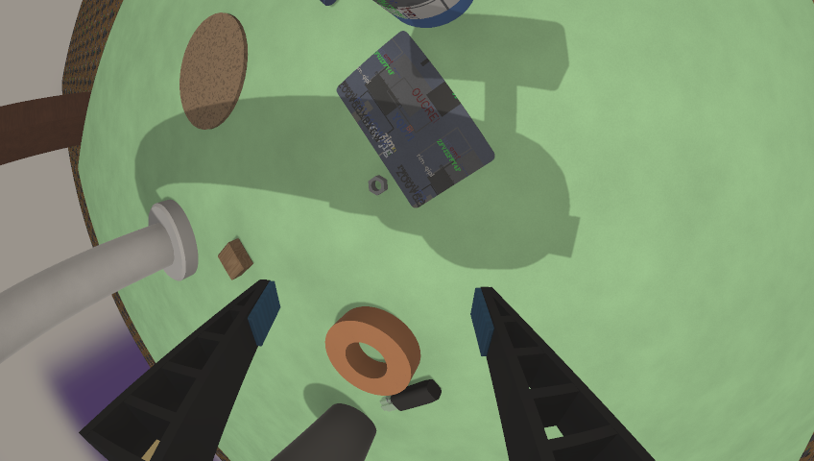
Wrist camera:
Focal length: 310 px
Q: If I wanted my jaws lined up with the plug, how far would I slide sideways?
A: right by 1.6 cm
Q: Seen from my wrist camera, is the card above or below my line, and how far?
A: up by 5.6 cm
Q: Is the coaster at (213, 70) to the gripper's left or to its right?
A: left
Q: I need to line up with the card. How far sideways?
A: right by 1.7 cm
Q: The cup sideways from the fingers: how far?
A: left by 4.7 cm
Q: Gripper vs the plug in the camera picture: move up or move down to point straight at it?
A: down
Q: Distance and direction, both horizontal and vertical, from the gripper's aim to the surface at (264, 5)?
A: left by 9.0 cm / up by 14.6 cm
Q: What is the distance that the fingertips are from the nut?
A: 8.1 cm
